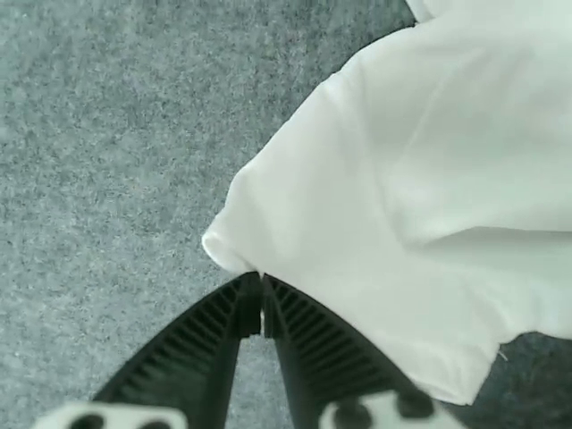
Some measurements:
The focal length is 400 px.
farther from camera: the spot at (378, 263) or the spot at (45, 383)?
spot at (45, 383)

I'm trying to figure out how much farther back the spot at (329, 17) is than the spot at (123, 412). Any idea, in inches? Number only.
4.1

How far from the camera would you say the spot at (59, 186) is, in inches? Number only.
8.3

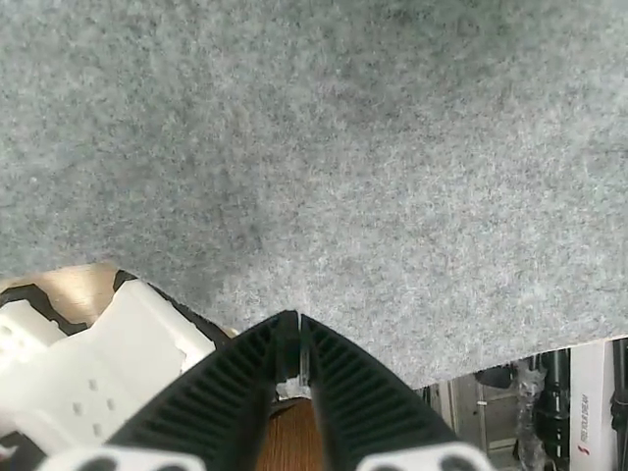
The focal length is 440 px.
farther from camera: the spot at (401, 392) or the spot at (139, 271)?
spot at (139, 271)

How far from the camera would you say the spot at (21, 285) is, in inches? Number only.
8.3

